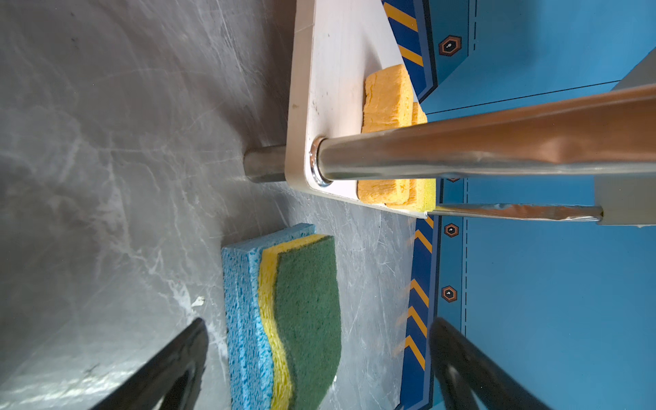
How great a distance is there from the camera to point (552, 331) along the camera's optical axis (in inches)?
23.61

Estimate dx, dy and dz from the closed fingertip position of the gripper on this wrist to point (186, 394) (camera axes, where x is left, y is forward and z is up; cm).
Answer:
(4.5, -1.5, -1.2)

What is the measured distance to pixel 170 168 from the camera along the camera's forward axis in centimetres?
13.2

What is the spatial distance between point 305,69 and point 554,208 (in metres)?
0.515

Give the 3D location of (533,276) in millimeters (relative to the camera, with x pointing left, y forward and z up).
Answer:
(-611, 654, -202)

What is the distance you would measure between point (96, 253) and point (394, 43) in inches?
13.25

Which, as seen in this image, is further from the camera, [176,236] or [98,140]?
[176,236]

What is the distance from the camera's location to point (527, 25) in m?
0.428

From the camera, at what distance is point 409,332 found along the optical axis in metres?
0.729

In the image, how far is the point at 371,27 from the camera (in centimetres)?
21.7

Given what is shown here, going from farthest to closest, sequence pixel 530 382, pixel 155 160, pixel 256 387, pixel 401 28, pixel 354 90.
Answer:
pixel 530 382
pixel 401 28
pixel 354 90
pixel 256 387
pixel 155 160

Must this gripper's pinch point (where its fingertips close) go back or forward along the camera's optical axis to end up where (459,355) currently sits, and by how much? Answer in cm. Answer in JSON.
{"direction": "back", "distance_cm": 1.7}

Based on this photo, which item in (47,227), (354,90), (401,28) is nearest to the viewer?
(47,227)

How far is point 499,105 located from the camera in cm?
59.8

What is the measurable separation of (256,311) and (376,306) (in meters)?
0.358

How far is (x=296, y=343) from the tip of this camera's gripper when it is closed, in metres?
0.065

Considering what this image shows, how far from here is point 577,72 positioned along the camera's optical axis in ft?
1.587

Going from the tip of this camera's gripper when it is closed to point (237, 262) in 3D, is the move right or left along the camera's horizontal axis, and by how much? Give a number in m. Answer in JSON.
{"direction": "left", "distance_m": 0.053}

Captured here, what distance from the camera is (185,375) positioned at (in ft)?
0.259

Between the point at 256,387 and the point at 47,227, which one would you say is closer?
the point at 47,227

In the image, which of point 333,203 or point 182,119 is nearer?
point 182,119

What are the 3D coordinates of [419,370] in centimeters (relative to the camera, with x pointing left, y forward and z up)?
(-29.6, 68.2, -47.1)

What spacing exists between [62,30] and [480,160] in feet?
0.605

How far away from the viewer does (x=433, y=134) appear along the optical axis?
0.108 metres

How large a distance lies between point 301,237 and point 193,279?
3.11 inches

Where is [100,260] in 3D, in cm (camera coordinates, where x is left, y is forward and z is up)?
(10.3, 10.8, -2.6)

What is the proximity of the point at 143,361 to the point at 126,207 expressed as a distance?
78 mm
